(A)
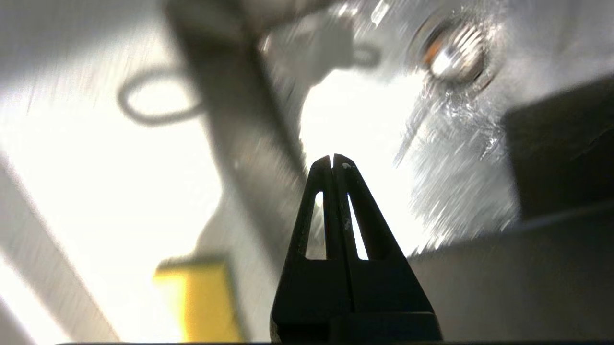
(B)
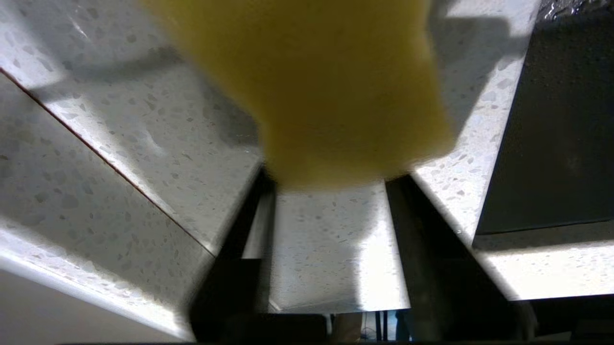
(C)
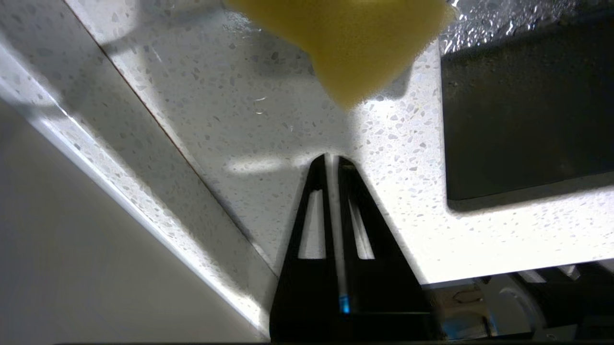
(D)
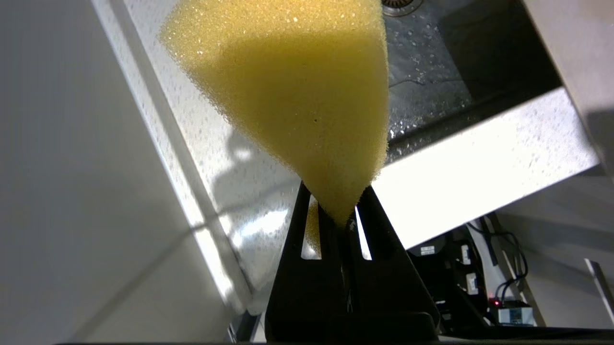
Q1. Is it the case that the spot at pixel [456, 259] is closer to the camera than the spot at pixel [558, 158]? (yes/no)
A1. No

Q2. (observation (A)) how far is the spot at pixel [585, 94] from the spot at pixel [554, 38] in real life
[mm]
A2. 85 millimeters

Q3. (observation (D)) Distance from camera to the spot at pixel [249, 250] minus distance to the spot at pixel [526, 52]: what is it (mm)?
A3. -212 millimeters

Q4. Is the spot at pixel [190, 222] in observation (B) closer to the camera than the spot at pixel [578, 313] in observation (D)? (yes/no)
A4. Yes

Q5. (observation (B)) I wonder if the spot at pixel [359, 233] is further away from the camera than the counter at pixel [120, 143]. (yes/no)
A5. Yes

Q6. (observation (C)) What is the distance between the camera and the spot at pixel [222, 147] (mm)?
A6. 189 millimeters

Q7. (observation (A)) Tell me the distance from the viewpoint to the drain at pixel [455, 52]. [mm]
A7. 423 millimeters

